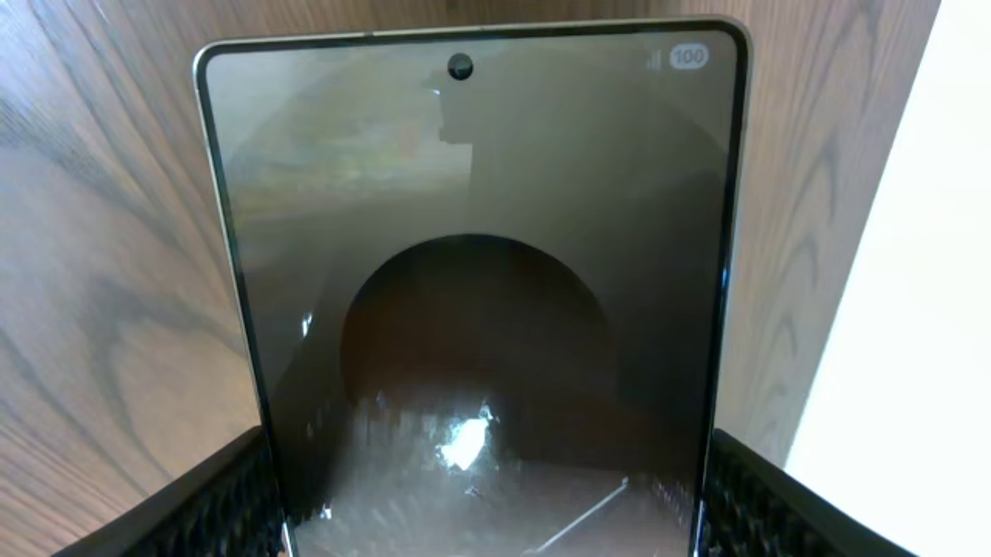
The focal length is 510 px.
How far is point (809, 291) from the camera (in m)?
0.52
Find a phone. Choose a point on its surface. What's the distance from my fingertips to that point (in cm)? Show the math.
Where the fingertips would meet: at (495, 457), depth ≈ 9.5 cm
Phone: at (476, 175), depth ≈ 7.4 cm
Forward = object depth − fingertip depth = 7.4 − 9.5 = -2.1 cm
Right of the fingertips ≈ -0.3 cm
Down from the fingertips ≈ -4.9 cm
Total distance = √(forward² + right² + down²) = √((-2.1)² + (-0.3)² + (-4.9)²) = 5.3 cm
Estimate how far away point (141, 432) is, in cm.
23.9
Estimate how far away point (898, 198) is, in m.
0.47
